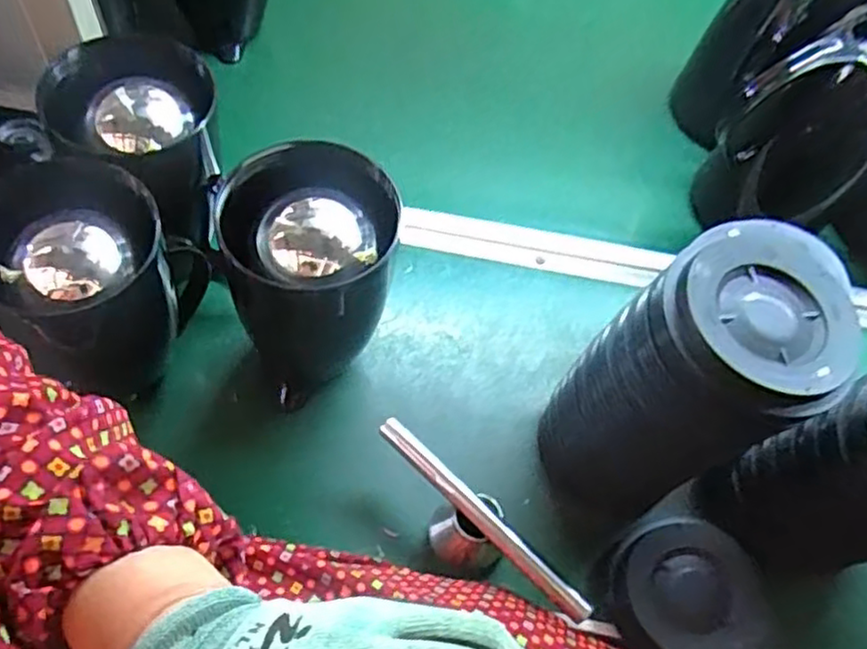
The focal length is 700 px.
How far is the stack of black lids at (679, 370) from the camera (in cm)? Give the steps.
Edges: (565, 502), (829, 246)
Real size ~ 26.7 cm
Size in the image = sqrt((829 - 565)**2 + (502 - 246)**2) = 368 px
Distance = focal length * real size / size in the image = 700 * 26.7 / 368 = 50.8 cm
